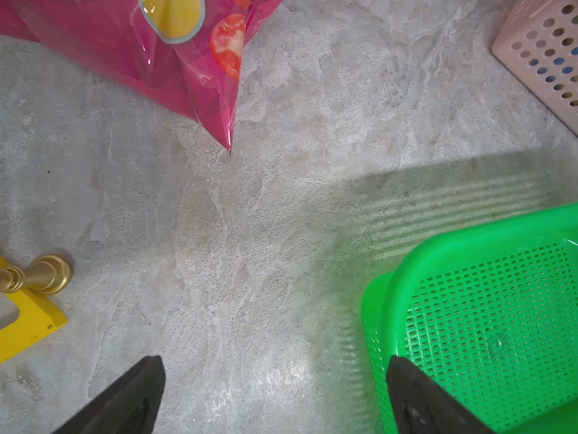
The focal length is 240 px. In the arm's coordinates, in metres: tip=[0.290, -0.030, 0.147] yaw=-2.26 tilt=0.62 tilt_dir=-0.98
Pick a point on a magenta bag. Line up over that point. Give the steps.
Magenta bag: at (166, 47)
Spot straight below the gripper: (249, 301)
Gap right in the picture ≈ -0.059 m
Gap up in the picture ≈ 0.160 m
Picture right, in the arm's axes = (cos(yaw), sin(yaw)) = (cos(-2.26), sin(-2.26)) = (-0.636, -0.772)
Picture up, in the arm's axes = (-sin(yaw), cos(yaw)) = (0.772, -0.636)
Move = gap right × picture right + gap up × picture up = -0.059 × (-0.636, -0.772) + 0.160 × (0.772, -0.636) = (0.161, -0.056) m
Target = tip + move = (0.290, -0.030) + (0.161, -0.056) = (0.451, -0.086) m
Distance to move = √(0.161² + (-0.056)²) = 0.170 m
Lined up before the move (within 0.02 m)? 0.170 ≥ 0.02, so no
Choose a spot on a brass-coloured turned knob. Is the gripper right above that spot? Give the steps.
Brass-coloured turned knob: at (46, 276)
Spot straight below the gripper: (249, 301)
Gap right in the picture ≈ -0.154 m
Gap up in the picture ≈ 0.027 m
Picture right, in the arm's axes = (cos(yaw), sin(yaw)) = (cos(-2.26), sin(-2.26)) = (-0.636, -0.772)
Picture up, in the arm's axes = (-sin(yaw), cos(yaw)) = (0.772, -0.636)
Move = gap right × picture right + gap up × picture up = -0.154 × (-0.636, -0.772) + 0.027 × (0.772, -0.636) = (0.119, 0.102) m
Target = tip + move = (0.290, -0.030) + (0.119, 0.102) = (0.409, 0.072) m
Distance to move = √(0.119² + 0.102²) = 0.157 m
Lined up (within 0.02 m)? 0.157 ≥ 0.02, so no
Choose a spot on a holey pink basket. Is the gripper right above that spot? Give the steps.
Holey pink basket: at (561, 46)
Spot straight below the gripper: (249, 301)
Gap right in the picture ≈ 0.349 m
Gap up in the picture ≈ 0.260 m
Picture right, in the arm's axes = (cos(yaw), sin(yaw)) = (cos(-2.26), sin(-2.26)) = (-0.636, -0.772)
Picture up, in the arm's axes = (-sin(yaw), cos(yaw)) = (0.772, -0.636)
Move = gap right × picture right + gap up × picture up = 0.349 × (-0.636, -0.772) + 0.260 × (0.772, -0.636) = (-0.021, -0.435) m
Target = tip + move = (0.290, -0.030) + (-0.021, -0.435) = (0.269, -0.465) m
Distance to move = √((-0.021)² + (-0.435)²) = 0.436 m
Lined up (within 0.02 m)? 0.436 ≥ 0.02, so no
